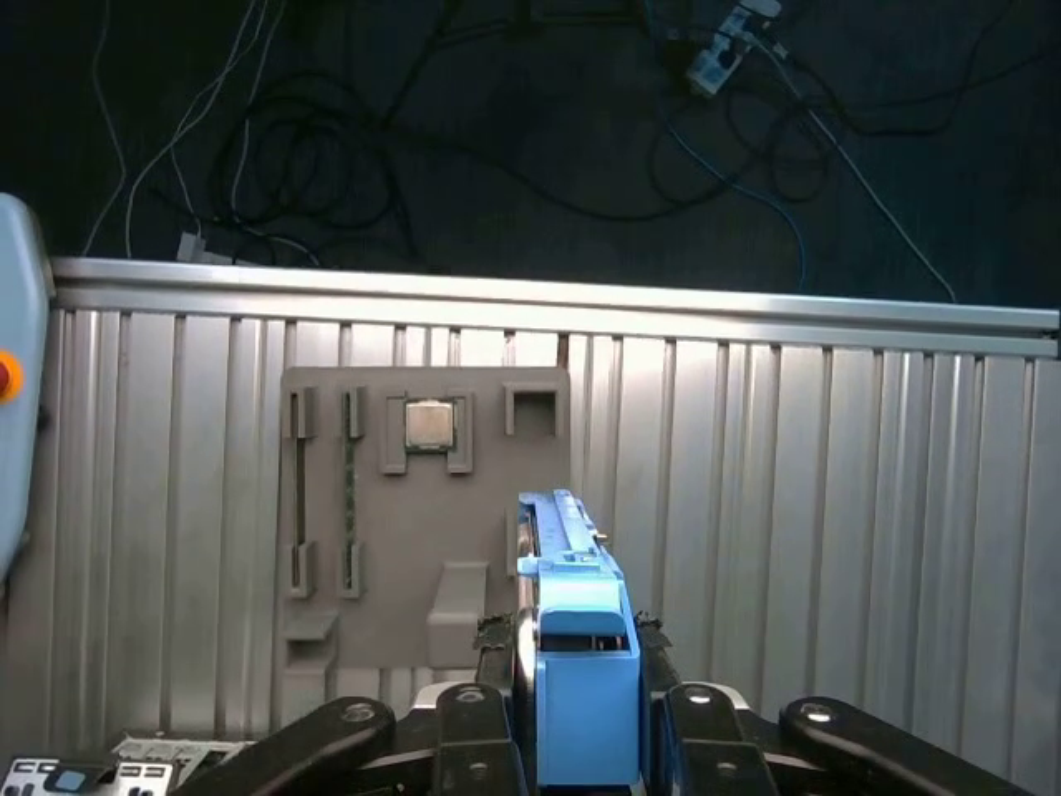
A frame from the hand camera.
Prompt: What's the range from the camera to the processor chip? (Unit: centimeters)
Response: 46.0 cm

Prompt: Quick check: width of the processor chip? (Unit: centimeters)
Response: 3.4 cm

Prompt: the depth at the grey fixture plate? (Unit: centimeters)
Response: 47.2 cm

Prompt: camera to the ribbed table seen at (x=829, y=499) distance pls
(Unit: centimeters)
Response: 49.1 cm

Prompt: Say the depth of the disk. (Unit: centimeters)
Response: 12.5 cm

